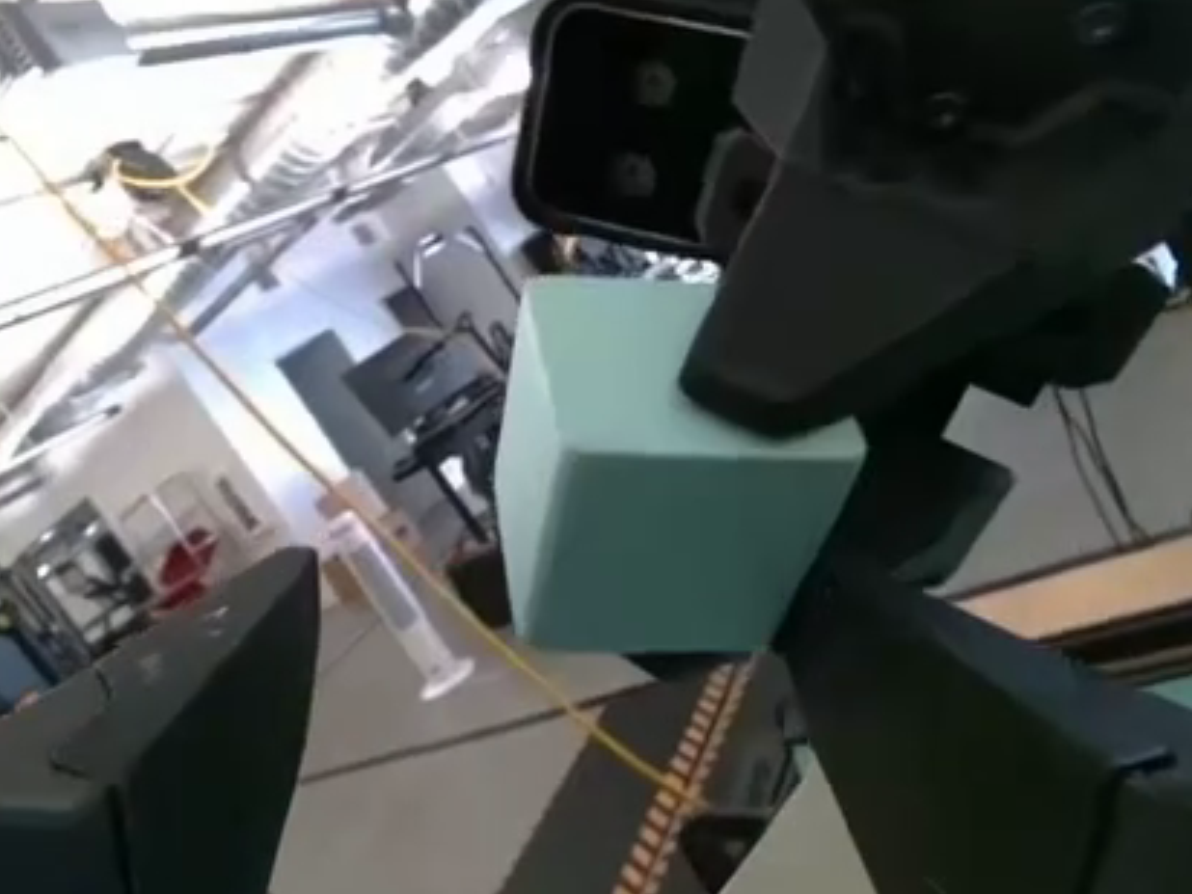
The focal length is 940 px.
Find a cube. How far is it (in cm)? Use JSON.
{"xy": [649, 510], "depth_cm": 9.2}
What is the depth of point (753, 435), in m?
0.089
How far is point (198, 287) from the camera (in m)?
4.871
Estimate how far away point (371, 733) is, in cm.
414.7
